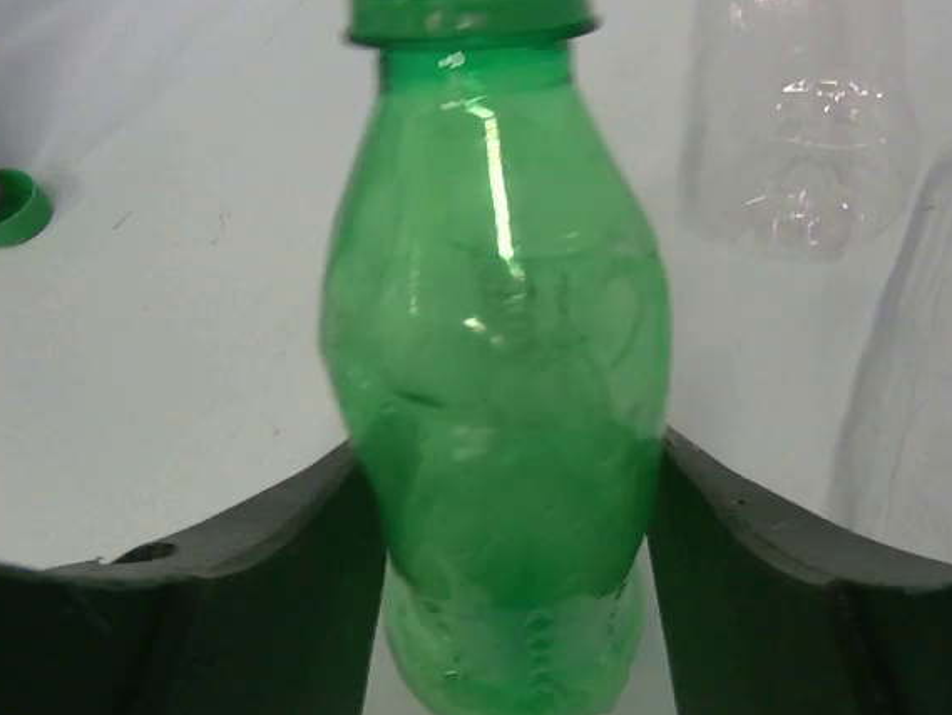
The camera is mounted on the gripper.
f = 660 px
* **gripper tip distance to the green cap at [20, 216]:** 217mm
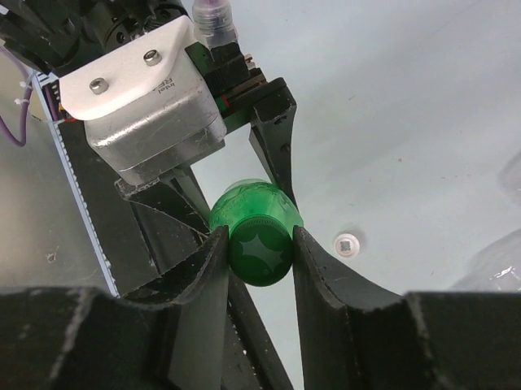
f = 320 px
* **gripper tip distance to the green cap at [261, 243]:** 10mm
